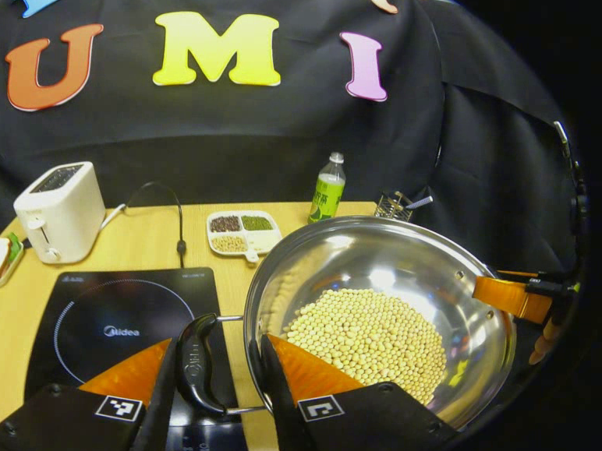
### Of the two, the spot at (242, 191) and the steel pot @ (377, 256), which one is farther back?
spot at (242, 191)

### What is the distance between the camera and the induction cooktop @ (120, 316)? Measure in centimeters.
24.1

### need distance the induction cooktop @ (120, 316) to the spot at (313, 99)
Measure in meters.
0.749

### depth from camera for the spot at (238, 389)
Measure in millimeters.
224

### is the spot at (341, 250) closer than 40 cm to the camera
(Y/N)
Y

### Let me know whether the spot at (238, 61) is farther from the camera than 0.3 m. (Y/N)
Y

